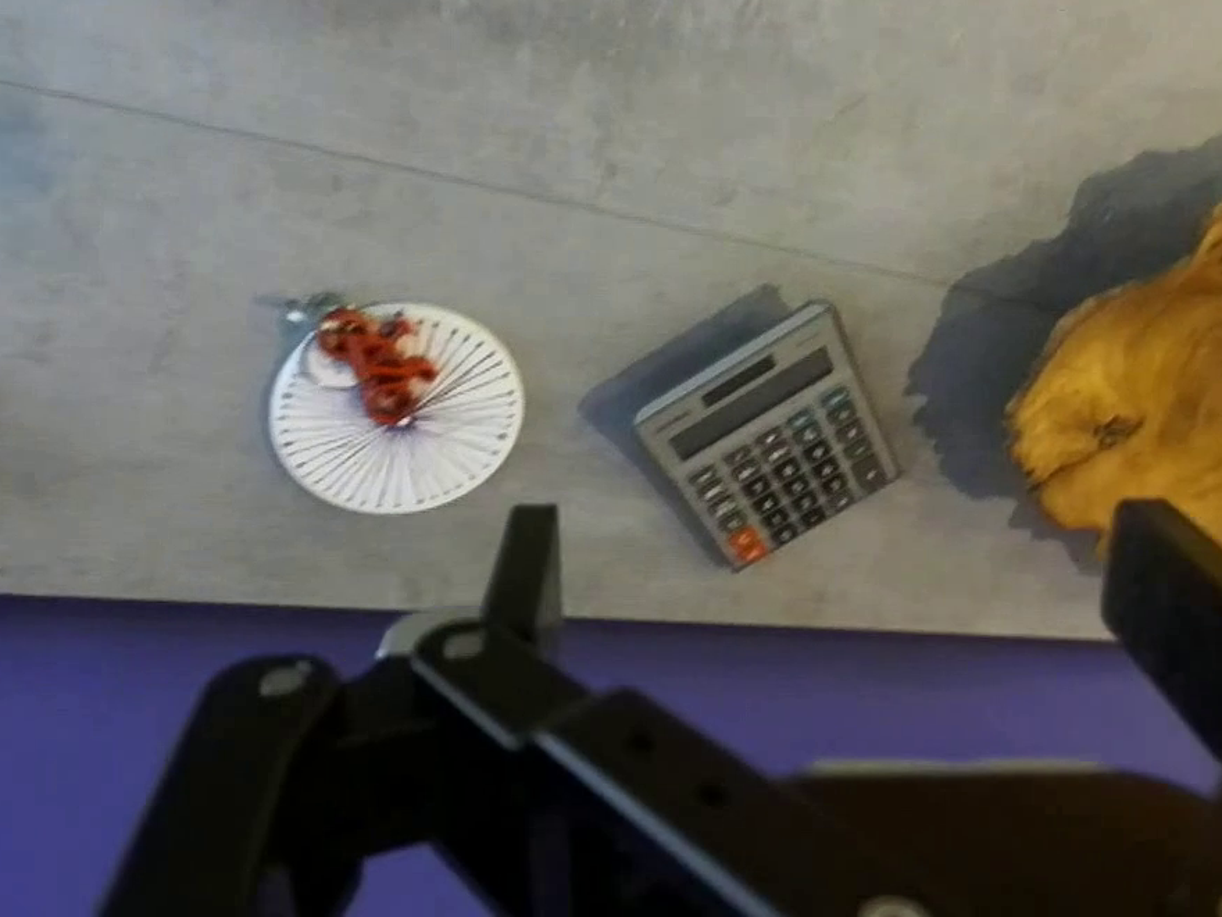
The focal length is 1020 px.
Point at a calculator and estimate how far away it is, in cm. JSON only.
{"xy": [774, 439], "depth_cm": 48.5}
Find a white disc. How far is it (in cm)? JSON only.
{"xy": [439, 453], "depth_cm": 44.8}
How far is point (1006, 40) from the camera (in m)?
0.417
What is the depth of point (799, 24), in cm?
39.0
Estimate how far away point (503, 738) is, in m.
0.098
